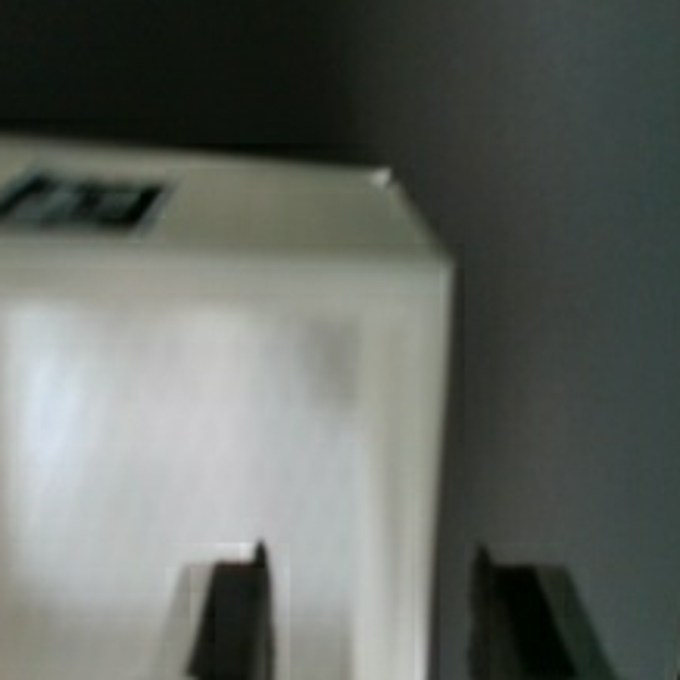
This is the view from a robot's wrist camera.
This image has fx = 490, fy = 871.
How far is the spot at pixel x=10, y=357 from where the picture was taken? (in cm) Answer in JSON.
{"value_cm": 10.5}

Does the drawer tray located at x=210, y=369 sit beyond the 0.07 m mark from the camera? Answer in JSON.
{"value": true}

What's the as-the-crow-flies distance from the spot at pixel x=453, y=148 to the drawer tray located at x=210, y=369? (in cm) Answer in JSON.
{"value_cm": 6.1}

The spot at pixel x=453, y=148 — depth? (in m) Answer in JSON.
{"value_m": 0.109}

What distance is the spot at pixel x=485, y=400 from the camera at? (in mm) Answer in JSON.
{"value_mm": 122}

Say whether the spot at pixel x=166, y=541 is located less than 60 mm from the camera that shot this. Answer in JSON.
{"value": false}

